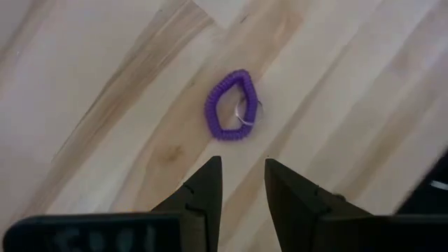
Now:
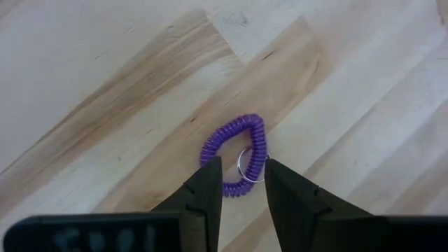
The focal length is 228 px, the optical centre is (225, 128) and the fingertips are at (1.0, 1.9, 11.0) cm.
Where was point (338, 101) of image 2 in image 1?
[312, 46]
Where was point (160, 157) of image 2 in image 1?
[174, 116]
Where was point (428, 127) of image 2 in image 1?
[403, 54]
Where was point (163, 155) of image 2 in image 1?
[175, 114]
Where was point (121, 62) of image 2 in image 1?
[127, 48]
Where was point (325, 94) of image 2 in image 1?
[300, 42]
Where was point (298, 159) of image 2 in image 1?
[286, 103]
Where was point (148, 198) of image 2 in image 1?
[171, 150]
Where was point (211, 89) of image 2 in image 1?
[203, 55]
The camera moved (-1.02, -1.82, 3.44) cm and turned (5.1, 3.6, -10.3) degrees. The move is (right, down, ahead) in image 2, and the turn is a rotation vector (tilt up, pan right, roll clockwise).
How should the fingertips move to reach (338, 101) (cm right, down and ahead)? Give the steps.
Same point in image 1: (312, 46)
Lens distortion: small
With the camera's turn undone = (312, 46) rotated by (-5.1, -3.6, 10.3) degrees = (305, 84)
Shift in x = 305 − 338 = -33 px
Pixels from centre = 305 − 225 = 80 px
Depth = (focal length × move right − pixels from centre × move ahead) ÷ shift = (228 × (-1.02) − 80 × 3.44) ÷ (-33) = (-232.56 − 275.2) ÷ (-33) = -507.76 ÷ (-33) = 15.4 cm
Right of the camera = (x − centre x) × depth ÷ focal length = (338 − 225) × 15.4 ÷ 228 = 7.6 cm
Down from the camera = (y − centre y) × depth ÷ focal length = (101 − 128) × 15.4 ÷ 228 = -1.8 cm
Offset = (right, down, depth) − fingertips = (7.6, -1.8, 15.4) − (1.0, 1.9, 11.0) = (6.6, -3.7, 4.4) cm
Is that point where the fingertips would close? no
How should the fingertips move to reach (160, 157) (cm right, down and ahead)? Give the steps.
Same point in image 1: (174, 116)
Lens distortion: small
With the camera's turn undone = (174, 116) rotated by (-5.1, -3.6, 10.3) degrees = (160, 126)
Shift in y = 126 − 157 = -31 px
Pixels from centre = 126 − 128 = -2 px
Depth = (focal length × move down − pixels from centre × move ahead) ÷ shift = (228 × (-1.82) − (-2) × 3.44) ÷ (-31) = (-414.96 − (-6.88)) ÷ (-31) = -408.08 ÷ (-31) = 13.2 cm
Right of the camera = (x − centre x) × depth ÷ focal length = (160 − 225) × 13.2 ÷ 228 = -3.8 cm
Down from the camera = (y − centre y) × depth ÷ focal length = (157 − 128) × 13.2 ÷ 228 = 1.7 cm
Offset = (right, down, depth) − fingertips = (-3.8, 1.7, 13.2) − (1.0, 1.9, 11.0) = (-4.8, -0.2, 2.2) cm
Is that point where the fingertips would close? no
